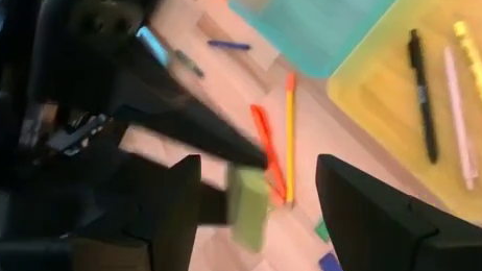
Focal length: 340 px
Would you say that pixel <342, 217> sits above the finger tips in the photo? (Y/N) N
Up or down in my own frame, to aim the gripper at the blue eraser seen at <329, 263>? down
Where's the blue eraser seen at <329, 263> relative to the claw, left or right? right
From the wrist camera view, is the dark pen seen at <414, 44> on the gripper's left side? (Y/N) N
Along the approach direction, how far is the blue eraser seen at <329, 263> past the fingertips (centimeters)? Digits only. 21.5
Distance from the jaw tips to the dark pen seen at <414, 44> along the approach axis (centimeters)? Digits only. 27.1
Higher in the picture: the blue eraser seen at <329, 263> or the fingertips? the fingertips
